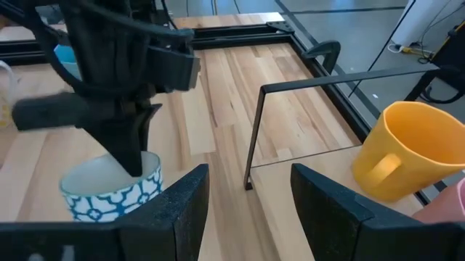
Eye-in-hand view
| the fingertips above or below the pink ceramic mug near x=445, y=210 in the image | above |
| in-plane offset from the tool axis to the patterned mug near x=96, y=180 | 138 millimetres left and 64 millimetres down |
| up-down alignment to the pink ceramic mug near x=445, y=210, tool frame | 79 millimetres down |
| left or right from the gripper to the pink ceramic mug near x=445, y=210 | right |
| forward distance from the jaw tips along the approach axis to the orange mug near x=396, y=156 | 114 millimetres |
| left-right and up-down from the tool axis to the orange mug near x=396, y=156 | 155 millimetres right and 49 millimetres down |
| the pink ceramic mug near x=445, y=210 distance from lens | 201 millimetres |
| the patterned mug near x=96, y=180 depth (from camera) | 218 millimetres |
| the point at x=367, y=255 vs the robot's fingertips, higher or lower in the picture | lower |
